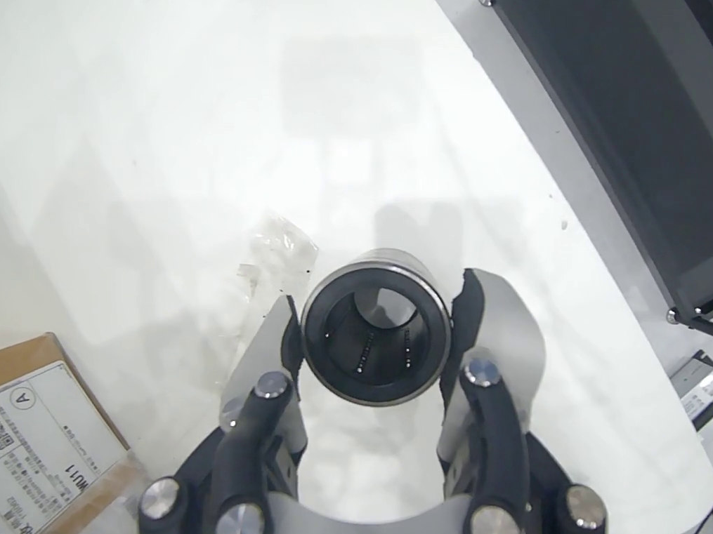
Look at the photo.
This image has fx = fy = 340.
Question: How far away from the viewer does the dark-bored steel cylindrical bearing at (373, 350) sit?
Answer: 12.8 centimeters

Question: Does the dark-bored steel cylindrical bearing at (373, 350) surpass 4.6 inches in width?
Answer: No

